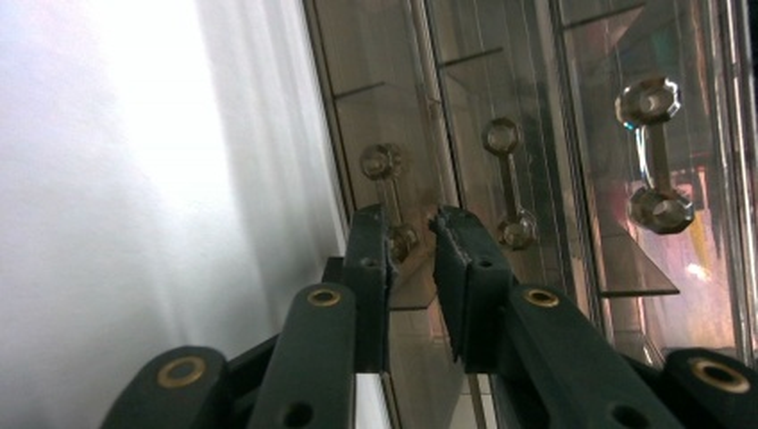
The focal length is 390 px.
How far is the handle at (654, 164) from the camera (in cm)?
8.9
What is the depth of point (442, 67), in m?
0.11
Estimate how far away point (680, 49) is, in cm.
9.0
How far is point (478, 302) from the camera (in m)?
0.07
